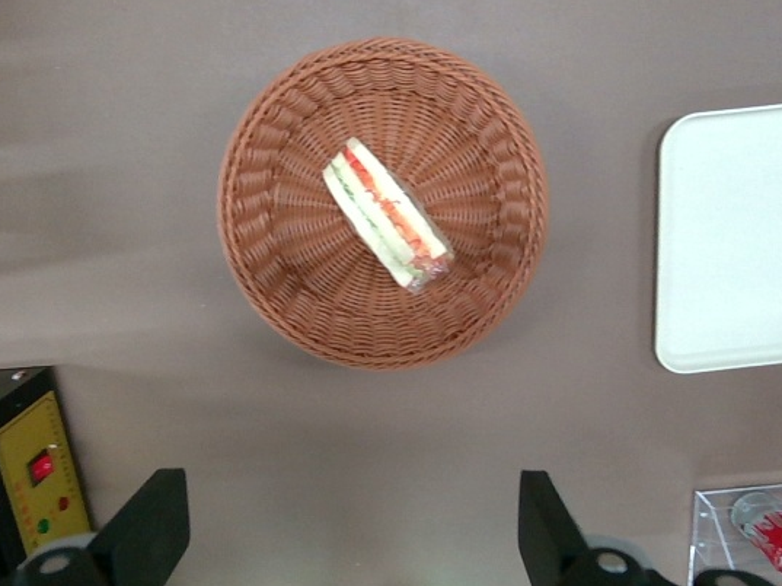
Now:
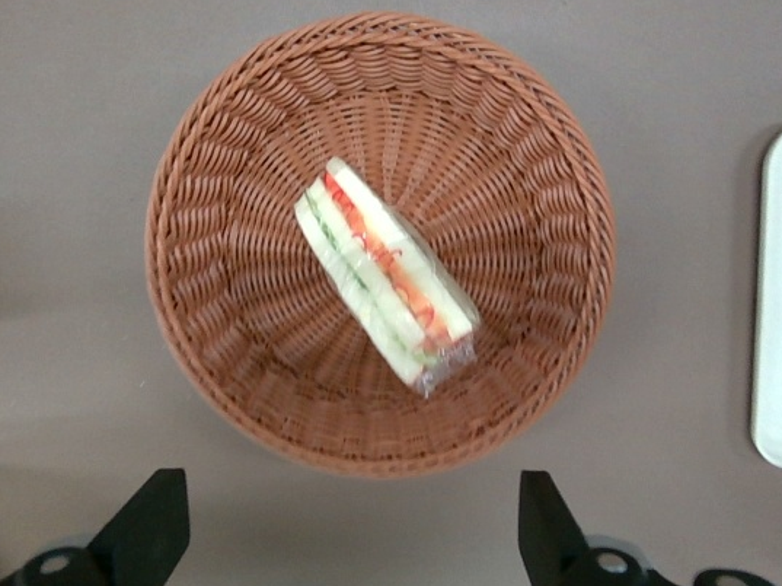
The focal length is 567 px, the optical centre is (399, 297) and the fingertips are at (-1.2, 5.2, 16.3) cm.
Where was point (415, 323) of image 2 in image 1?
[408, 247]
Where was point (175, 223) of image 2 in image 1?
[239, 182]
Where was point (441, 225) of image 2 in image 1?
[428, 187]
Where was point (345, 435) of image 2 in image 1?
[356, 340]
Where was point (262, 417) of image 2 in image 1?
[296, 324]
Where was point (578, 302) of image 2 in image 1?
[523, 243]
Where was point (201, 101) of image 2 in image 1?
[262, 96]
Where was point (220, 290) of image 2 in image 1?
[266, 233]
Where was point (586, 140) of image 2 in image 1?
[527, 128]
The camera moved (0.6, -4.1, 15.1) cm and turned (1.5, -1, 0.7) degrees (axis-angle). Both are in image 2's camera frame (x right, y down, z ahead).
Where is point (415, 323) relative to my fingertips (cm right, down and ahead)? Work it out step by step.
In image 1: (408, 247)
Lens distortion: small
With the camera's turn undone = (408, 247) rotated by (-1.5, 1, -0.7) degrees = (417, 262)
Shift in y = 262 - 323 = -61 px
Pixels from centre = 262 - 297 = -35 px
Depth = (focal length * move down - pixels from centre * move ahead) / shift = (567 * (-4.1) - (-35) * 15.1) / (-61) = (-2324.7 - (-528.5)) / (-61) = -1796.2 / (-61) = 29.4 cm
Right of the camera = (x - centre x) * depth / focal length = (415 - 399) * 29.4 / 567 = 0.8 cm
Down from the camera = (y - centre y) * depth / focal length = (323 - 297) * 29.4 / 567 = 1.3 cm
Offset = (right, down, depth) - fingertips = (0.8, 1.3, 29.4) - (-1.2, 5.2, 16.3) = (2.0, -3.9, 13.1) cm
Between the fingers? no
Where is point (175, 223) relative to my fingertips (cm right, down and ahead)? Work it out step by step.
In image 1: (239, 182)
Lens distortion: small
With the camera's turn undone = (239, 182) rotated by (-1.5, 1, -0.7) degrees = (249, 200)
Shift in x = 249 - 175 = 74 px
Pixels from centre = 249 - 399 = -150 px
Depth = (focal length * move right - pixels from centre * move ahead) / shift = (567 * 0.6 - (-150) * 15.1) / 74 = (340.2 - (-2265)) / 74 = 2605.2 / 74 = 35.2 cm
Right of the camera = (x - centre x) * depth / focal length = (175 - 399) * 35.2 / 567 = -13.9 cm
Down from the camera = (y - centre y) * depth / focal length = (223 - 297) * 35.2 / 567 = -4.6 cm
Offset = (right, down, depth) - fingertips = (-13.9, -4.6, 35.2) - (-1.2, 5.2, 16.3) = (-12.7, -9.8, 18.9) cm
Between the fingers? no
